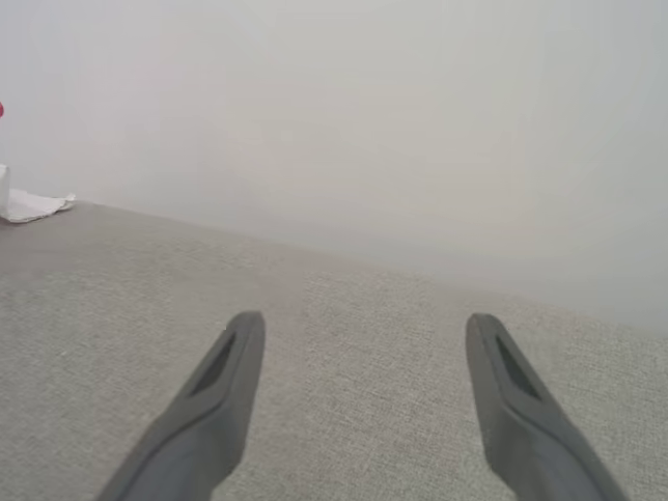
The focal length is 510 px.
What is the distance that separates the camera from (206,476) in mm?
82

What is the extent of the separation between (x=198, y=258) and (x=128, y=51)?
1.171 feet

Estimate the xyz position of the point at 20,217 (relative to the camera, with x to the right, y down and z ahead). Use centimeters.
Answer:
(-28.5, -3.0, 47.6)

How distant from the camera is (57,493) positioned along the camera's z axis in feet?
0.682

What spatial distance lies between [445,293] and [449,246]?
0.206 m

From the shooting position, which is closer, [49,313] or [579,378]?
[579,378]

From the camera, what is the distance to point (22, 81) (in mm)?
719

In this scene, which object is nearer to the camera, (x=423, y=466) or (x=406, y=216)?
(x=423, y=466)

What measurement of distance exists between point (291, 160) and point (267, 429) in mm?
397

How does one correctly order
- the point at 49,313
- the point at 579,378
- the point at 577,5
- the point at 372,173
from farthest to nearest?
the point at 372,173 > the point at 577,5 > the point at 49,313 > the point at 579,378

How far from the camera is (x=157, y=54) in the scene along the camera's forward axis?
1.958 ft

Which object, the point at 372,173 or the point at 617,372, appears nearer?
the point at 617,372

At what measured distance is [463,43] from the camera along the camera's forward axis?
44.8cm

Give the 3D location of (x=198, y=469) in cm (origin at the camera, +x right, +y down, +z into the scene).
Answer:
(-2.1, 3.4, 8.1)

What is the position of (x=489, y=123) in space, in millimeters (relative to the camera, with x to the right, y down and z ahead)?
(145, -117, 472)

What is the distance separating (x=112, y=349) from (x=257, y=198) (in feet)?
1.183

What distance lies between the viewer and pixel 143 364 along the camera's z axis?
27.4 cm

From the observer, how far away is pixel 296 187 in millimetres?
597

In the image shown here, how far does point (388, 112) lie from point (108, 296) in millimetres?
311

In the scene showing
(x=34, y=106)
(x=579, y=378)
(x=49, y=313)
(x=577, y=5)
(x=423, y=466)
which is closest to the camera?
(x=423, y=466)

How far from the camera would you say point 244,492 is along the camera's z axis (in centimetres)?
20.4

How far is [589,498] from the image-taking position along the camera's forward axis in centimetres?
6.5

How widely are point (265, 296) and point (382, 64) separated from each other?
273 millimetres
